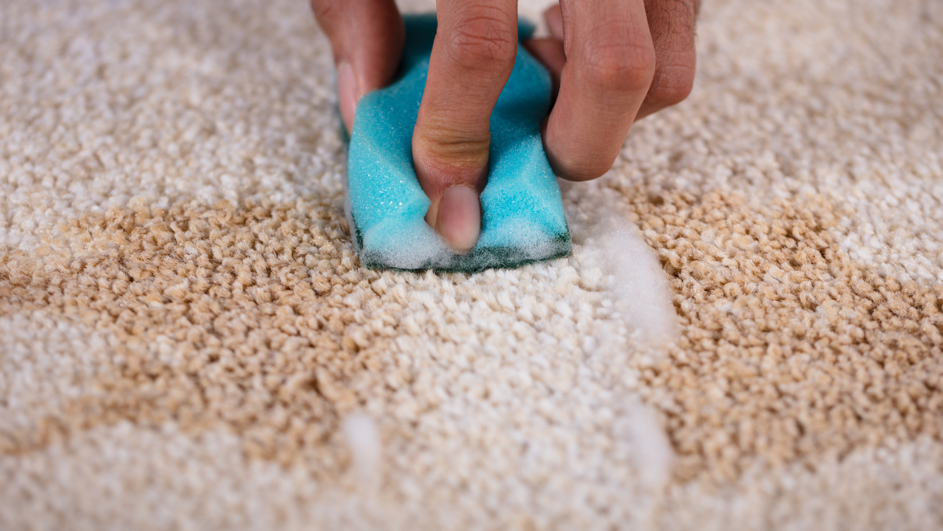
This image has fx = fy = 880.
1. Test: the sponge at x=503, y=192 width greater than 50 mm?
Yes
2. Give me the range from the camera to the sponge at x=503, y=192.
231 mm
